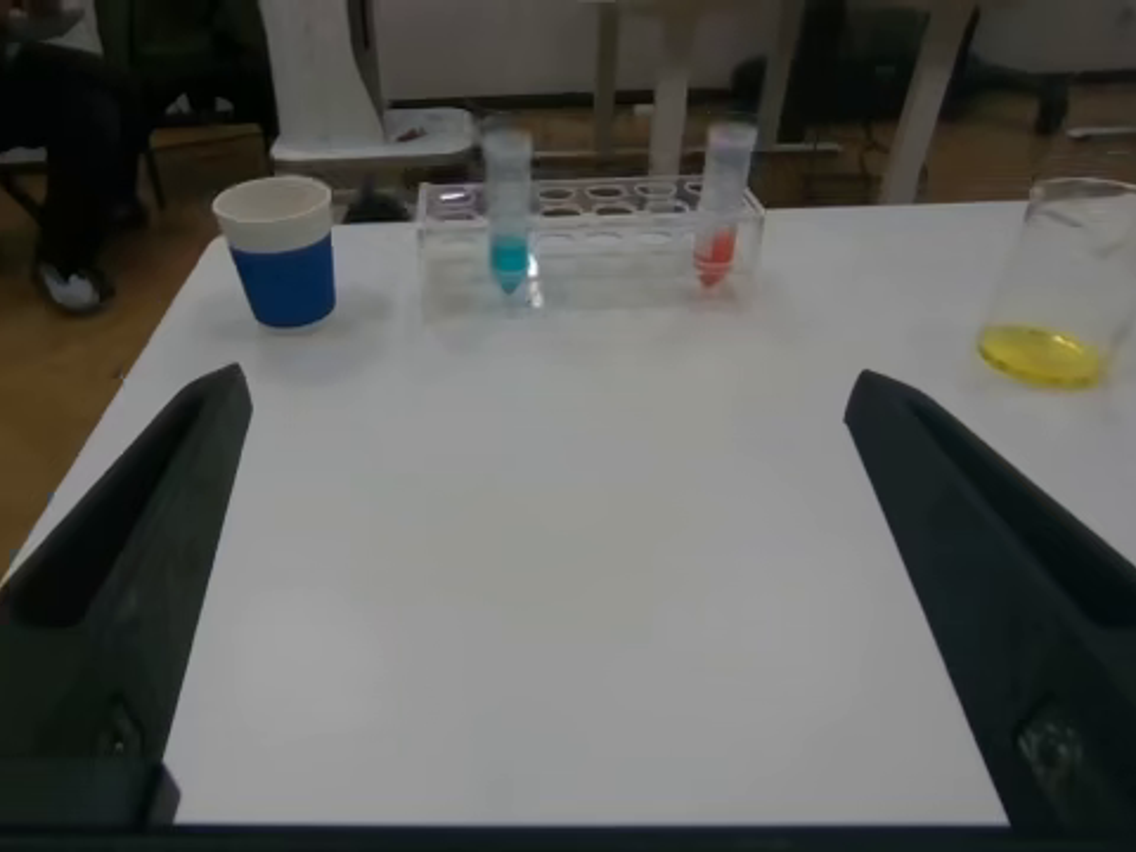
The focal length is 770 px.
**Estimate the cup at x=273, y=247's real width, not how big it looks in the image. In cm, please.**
6.2 centimetres.

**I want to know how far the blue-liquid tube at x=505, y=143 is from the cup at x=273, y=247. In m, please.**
0.166 metres.

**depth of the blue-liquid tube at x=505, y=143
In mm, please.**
505 millimetres.

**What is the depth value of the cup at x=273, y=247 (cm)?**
49.0 centimetres.

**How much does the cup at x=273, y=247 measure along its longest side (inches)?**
4.0 inches.

